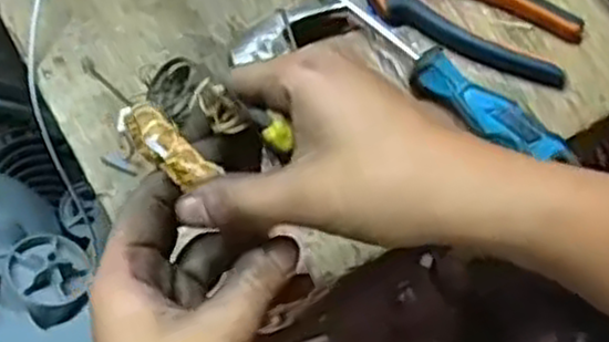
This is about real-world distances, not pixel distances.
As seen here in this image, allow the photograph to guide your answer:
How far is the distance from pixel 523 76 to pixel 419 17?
74mm

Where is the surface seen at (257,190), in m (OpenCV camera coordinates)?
(-0.017, 0.007, 0.305)

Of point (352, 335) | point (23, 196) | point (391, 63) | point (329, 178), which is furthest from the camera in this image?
point (352, 335)

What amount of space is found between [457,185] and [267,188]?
0.225ft

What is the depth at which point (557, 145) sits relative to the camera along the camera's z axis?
46.5 cm

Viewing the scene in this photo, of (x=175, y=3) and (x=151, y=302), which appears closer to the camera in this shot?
(x=151, y=302)

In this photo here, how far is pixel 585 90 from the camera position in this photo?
1.665 feet

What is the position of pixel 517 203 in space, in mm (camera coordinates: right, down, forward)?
(74, 11, 289)

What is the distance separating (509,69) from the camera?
1.656 feet

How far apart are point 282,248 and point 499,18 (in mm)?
267

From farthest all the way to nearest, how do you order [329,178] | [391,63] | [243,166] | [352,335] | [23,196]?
[352,335], [23,196], [391,63], [243,166], [329,178]

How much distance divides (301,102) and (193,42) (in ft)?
0.754

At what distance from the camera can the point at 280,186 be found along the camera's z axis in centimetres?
30.2

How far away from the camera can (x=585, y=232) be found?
288mm

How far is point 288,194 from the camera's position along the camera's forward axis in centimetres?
30.2

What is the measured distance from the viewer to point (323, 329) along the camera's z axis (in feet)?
2.593

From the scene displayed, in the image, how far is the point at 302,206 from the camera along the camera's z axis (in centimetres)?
30.1

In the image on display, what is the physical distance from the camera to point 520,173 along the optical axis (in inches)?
11.54

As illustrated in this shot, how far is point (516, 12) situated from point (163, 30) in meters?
0.224

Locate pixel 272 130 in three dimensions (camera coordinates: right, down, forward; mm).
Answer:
(-12, -16, 315)

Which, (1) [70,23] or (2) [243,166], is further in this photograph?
(1) [70,23]
